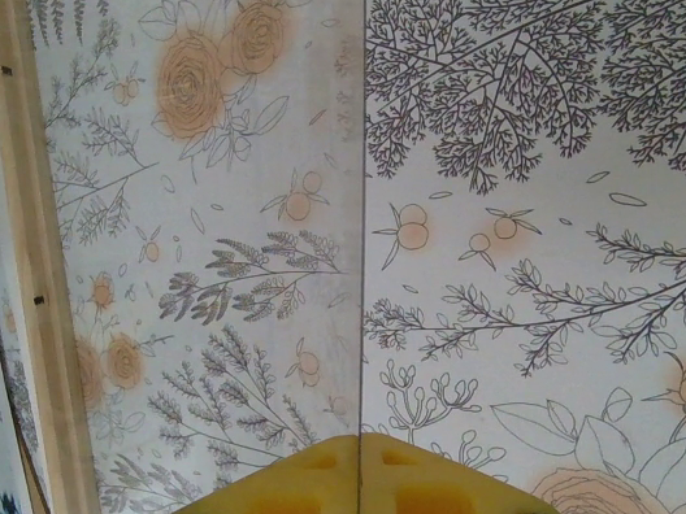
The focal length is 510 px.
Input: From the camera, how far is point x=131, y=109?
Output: Approx. 24 cm
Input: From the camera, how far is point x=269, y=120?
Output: Approx. 20 cm
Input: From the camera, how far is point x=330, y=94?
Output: Approx. 18 cm
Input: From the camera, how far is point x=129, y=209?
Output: Approx. 25 cm
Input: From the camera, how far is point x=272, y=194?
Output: Approx. 20 cm
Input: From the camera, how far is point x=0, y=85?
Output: Approx. 27 cm
